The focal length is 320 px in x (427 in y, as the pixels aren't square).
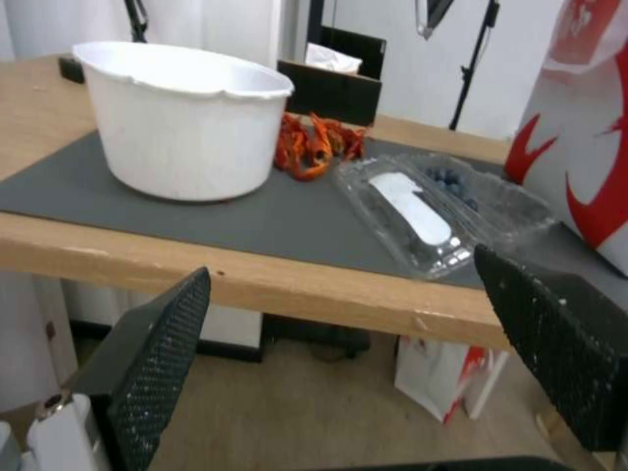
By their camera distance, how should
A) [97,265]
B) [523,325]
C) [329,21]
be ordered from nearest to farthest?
[523,325] < [97,265] < [329,21]

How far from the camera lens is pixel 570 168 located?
45.1cm

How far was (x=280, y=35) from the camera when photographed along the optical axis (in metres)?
0.791

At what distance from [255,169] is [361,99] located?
424mm

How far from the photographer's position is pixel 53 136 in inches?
15.75

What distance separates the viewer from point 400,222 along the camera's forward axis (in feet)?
1.142

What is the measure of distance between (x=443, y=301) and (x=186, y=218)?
24.7cm

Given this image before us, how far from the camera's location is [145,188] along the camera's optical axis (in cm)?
31.4

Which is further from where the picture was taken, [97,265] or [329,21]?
[329,21]

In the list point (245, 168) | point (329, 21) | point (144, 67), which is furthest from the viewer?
point (329, 21)

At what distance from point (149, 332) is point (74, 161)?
369 millimetres

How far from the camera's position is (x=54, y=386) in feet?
3.264

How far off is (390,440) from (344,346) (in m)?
0.315

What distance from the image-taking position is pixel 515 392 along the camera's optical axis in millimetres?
1306

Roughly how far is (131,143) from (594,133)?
0.564 metres

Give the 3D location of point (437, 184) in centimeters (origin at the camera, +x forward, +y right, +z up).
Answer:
(40.7, 16.3, 5.5)

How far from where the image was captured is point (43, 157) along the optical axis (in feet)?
1.160

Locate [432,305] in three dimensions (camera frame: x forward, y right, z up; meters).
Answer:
(0.274, 0.104, -0.042)

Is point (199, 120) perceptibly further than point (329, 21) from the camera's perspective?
No

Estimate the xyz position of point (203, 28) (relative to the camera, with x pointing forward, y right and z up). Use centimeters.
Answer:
(76.9, -26.6, 39.1)

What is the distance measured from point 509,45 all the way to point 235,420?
297.9 centimetres

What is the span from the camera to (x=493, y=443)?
3.697ft

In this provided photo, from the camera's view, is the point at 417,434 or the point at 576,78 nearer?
the point at 576,78
